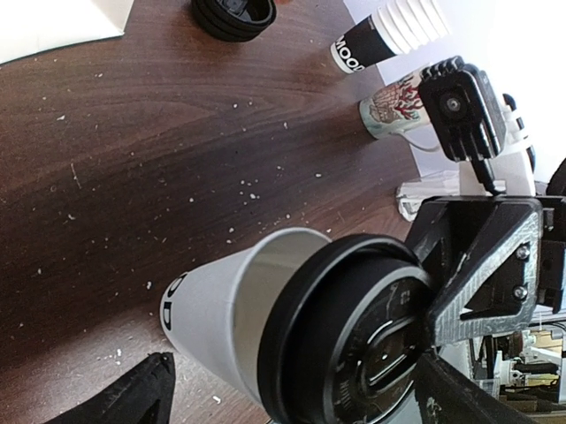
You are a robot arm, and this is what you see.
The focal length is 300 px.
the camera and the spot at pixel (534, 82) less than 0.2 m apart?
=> no
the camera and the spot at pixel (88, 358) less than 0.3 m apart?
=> yes
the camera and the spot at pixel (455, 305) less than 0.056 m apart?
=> no
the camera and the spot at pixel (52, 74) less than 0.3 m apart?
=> yes
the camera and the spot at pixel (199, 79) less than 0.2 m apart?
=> no
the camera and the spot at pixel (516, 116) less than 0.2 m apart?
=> yes
